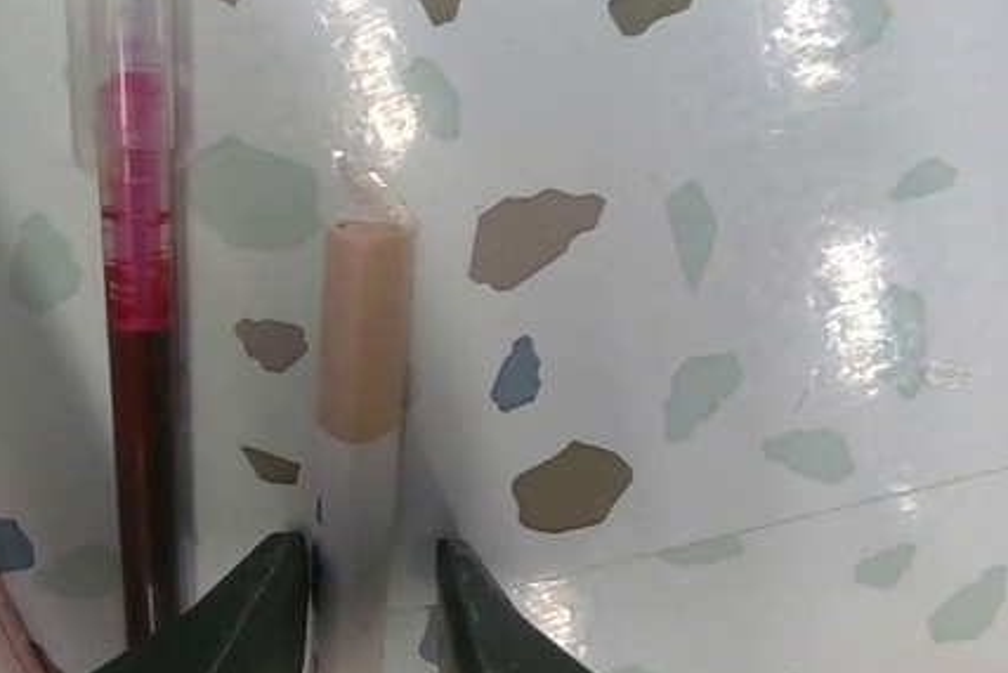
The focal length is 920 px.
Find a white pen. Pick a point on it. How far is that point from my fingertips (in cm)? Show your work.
Where the fingertips would meet: pixel (370, 554), depth ~ 14.8 cm
White pen: pixel (367, 263), depth ~ 12.7 cm
Ahead = object depth - fingertip depth = 12.7 - 14.8 = -2.1 cm
Right of the fingertips ~ 0.1 cm
Down from the fingertips ~ -4.3 cm
Total distance = sqrt(ahead**2 + right**2 + down**2) = sqrt((-2.1)**2 + 0.1**2 + (-4.3)**2) = 4.8 cm
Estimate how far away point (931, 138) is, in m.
0.124
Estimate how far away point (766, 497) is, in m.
0.144
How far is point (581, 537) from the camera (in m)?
0.149
